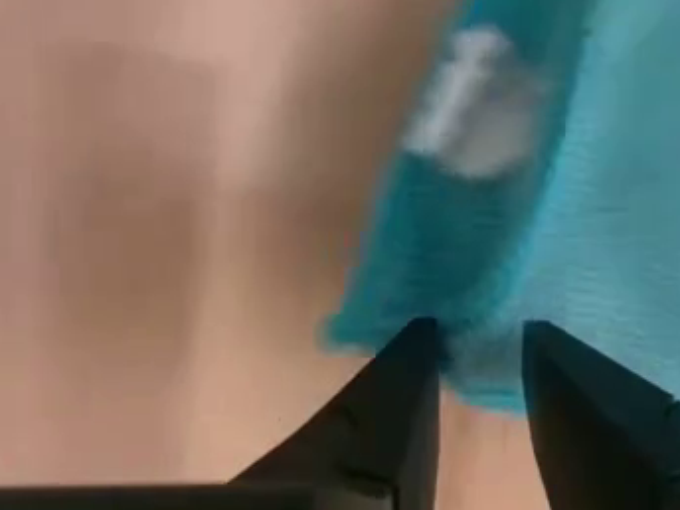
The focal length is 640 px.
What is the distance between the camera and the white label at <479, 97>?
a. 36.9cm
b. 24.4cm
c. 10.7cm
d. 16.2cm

c.

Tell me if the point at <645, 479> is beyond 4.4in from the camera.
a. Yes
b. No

b.

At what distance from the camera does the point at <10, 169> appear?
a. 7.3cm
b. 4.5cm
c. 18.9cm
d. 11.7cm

d.

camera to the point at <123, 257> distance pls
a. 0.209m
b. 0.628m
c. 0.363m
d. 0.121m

d.

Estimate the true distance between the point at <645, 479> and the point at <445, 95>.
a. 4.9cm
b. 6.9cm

b.

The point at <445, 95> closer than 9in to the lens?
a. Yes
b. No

a.

